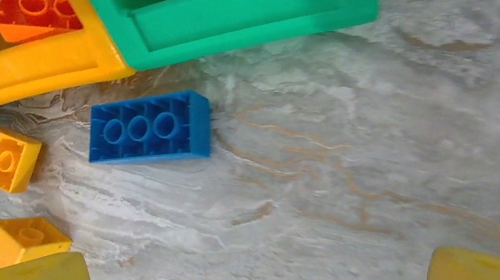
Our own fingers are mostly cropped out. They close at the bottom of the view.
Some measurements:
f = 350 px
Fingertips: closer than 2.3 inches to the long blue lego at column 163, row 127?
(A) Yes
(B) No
B
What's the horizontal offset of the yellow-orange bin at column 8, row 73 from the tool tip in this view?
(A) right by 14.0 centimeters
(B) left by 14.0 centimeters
B
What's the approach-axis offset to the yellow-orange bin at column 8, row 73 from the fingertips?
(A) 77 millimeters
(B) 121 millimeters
B
